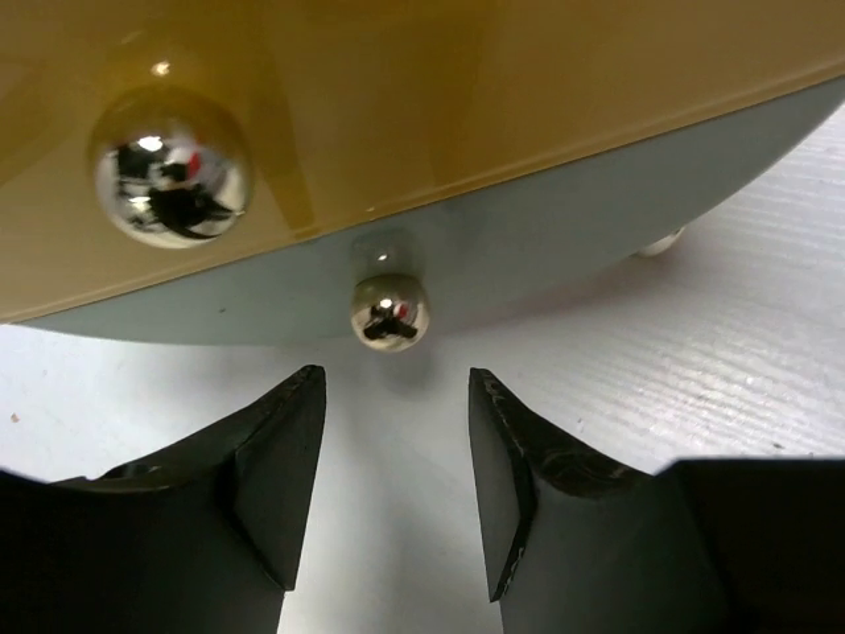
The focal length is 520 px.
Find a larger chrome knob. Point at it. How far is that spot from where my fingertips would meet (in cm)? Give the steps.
Where the fingertips would meet: at (393, 380), depth ≈ 14.9 cm
Larger chrome knob: at (172, 168), depth ≈ 7.3 cm
Ahead = object depth - fingertip depth = 7.3 - 14.9 = -7.6 cm
Right of the fingertips ≈ -2.9 cm
Down from the fingertips ≈ -3.9 cm
Total distance = sqrt(ahead^2 + right^2 + down^2) = sqrt((-7.6)^2 + (-2.9)^2 + (-3.9)^2) = 9.0 cm
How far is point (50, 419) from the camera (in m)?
0.270
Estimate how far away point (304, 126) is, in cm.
8.6
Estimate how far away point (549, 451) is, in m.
0.086
